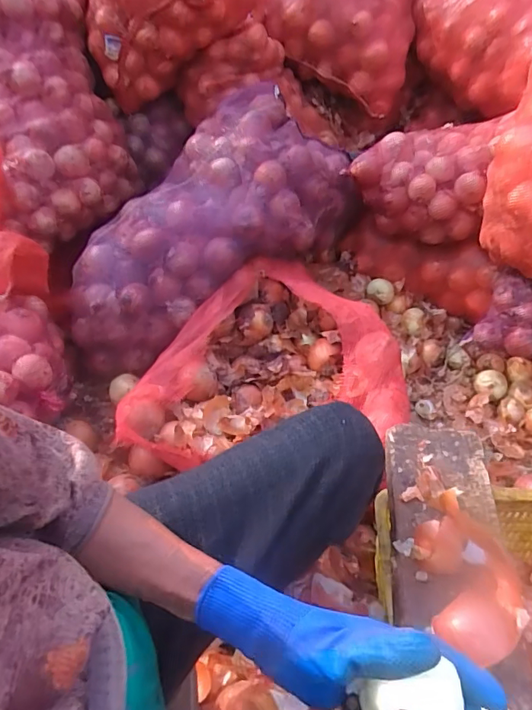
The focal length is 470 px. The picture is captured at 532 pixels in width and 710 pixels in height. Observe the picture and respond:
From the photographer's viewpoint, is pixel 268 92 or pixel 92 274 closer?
pixel 92 274

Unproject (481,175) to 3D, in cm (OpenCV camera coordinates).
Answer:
(50.8, -42.3, 111.3)

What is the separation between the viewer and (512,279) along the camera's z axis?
1014 mm

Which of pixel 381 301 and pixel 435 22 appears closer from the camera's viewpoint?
pixel 381 301

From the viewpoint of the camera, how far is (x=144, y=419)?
863 millimetres

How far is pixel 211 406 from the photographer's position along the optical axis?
0.890 metres

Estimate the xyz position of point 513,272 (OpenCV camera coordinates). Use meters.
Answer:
(0.566, -0.189, 1.079)

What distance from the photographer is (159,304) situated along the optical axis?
1017 millimetres

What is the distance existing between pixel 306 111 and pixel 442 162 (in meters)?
0.975

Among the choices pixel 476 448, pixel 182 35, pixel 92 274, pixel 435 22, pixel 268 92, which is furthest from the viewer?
pixel 435 22

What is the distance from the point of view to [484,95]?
5.427ft

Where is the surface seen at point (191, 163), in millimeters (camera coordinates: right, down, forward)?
(-189, -483, 1191)

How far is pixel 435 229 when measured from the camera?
1148 millimetres

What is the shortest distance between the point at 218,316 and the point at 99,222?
1.533 feet

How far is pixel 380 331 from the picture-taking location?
2.965 ft

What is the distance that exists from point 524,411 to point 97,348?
94.8 cm

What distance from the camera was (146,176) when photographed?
1521 mm

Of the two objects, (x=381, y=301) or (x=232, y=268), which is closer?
(x=232, y=268)

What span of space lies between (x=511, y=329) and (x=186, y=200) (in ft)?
2.501

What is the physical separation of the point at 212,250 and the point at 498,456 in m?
0.733

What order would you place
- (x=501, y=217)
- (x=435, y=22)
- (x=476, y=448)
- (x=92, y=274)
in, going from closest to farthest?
(x=476, y=448), (x=501, y=217), (x=92, y=274), (x=435, y=22)

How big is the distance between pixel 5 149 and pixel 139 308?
1.715 ft

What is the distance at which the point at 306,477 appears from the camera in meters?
0.469
